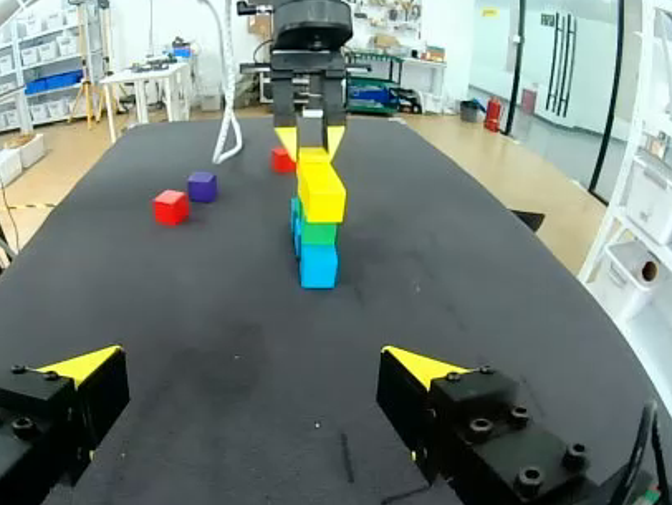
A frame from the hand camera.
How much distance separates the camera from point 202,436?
Somewhere near 187 mm.
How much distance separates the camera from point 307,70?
Somewhere near 310 mm.
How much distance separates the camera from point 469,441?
Somewhere near 61 mm.
